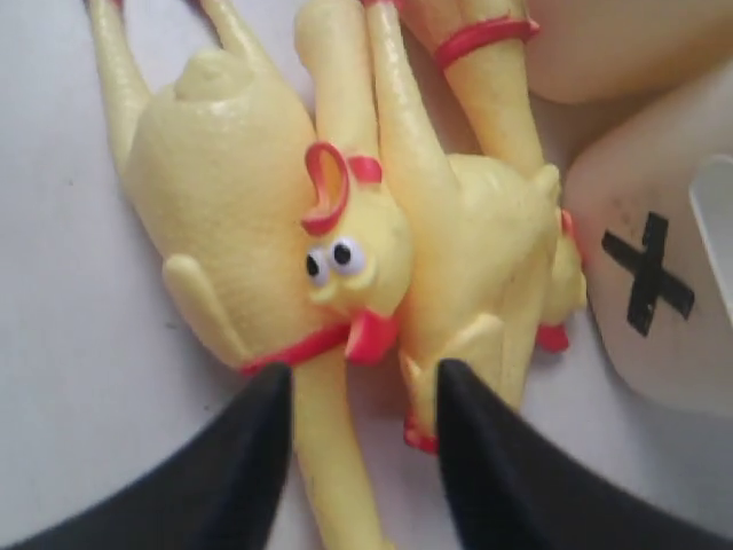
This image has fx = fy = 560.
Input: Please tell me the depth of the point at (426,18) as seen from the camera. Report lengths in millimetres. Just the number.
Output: 279
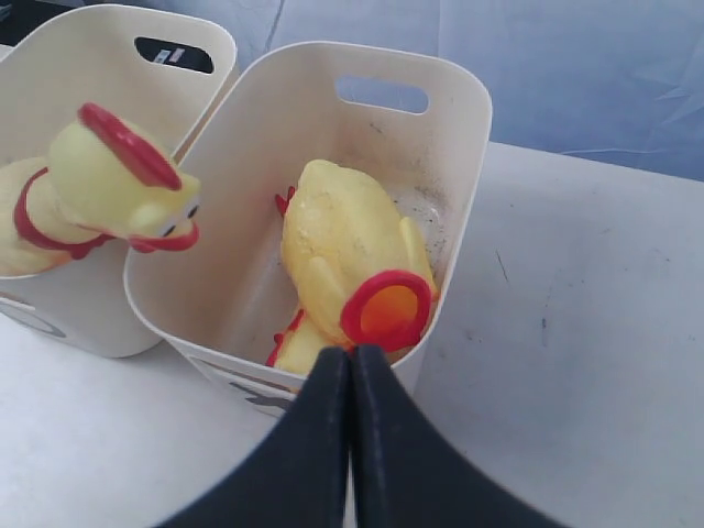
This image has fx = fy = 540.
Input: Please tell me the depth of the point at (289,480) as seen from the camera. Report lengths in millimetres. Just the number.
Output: 69
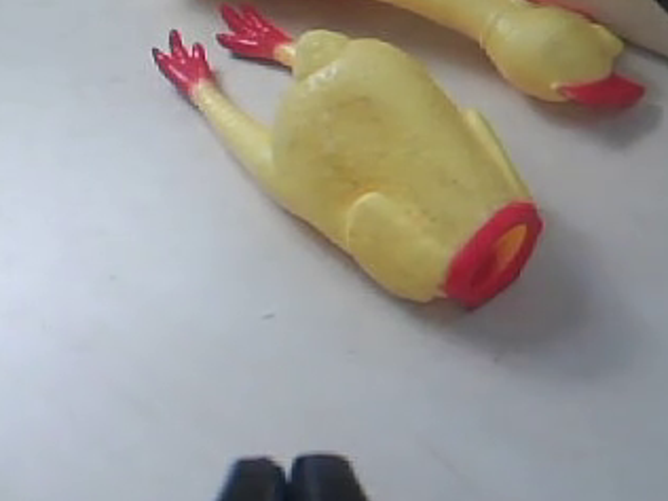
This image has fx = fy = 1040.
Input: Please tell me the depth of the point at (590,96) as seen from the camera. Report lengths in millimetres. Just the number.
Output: 477
